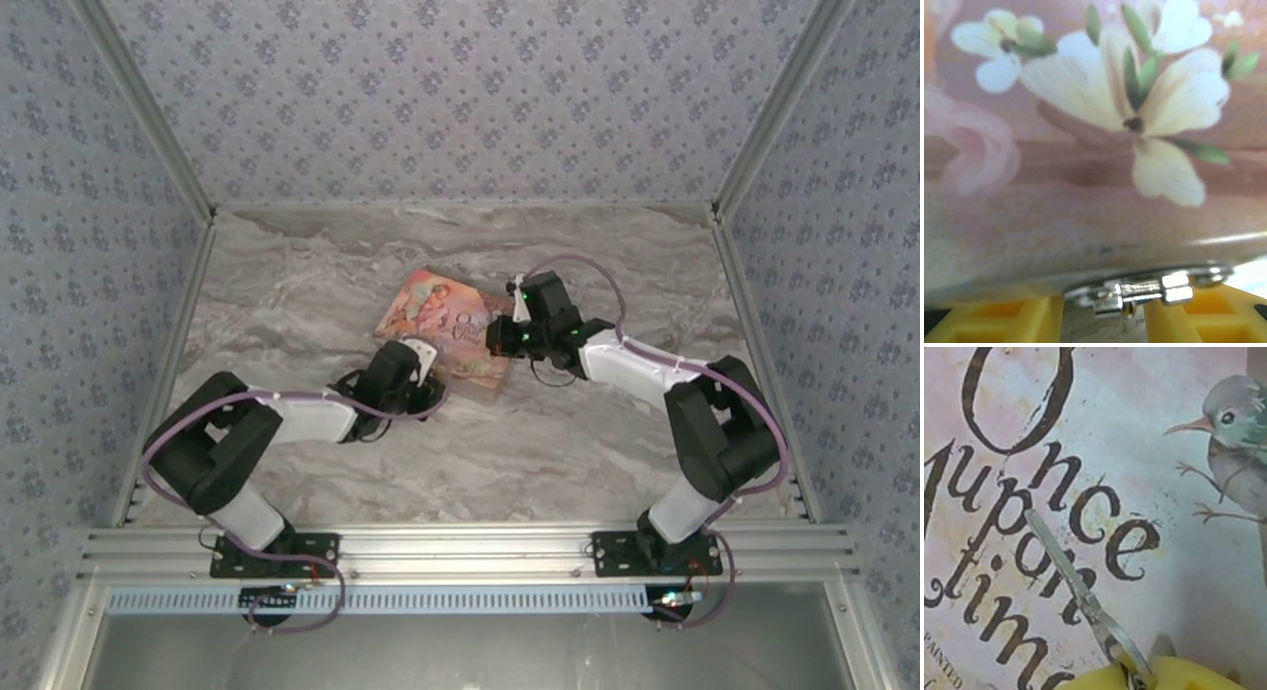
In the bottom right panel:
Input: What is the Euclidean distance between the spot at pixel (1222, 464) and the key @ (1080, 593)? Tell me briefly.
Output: It's about 3.5 cm.
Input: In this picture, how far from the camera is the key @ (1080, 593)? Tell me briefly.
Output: That's 11.9 cm.
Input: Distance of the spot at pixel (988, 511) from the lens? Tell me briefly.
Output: About 13.3 cm from the camera.
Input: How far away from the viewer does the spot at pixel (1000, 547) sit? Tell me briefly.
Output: About 13.1 cm from the camera.
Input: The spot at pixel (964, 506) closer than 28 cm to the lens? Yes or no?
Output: Yes
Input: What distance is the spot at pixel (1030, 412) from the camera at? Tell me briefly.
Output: The depth is 12.8 cm.
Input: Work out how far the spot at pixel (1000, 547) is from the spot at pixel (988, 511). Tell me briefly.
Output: roughly 0.8 cm
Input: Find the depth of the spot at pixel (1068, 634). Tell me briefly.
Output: Its depth is about 11.9 cm.
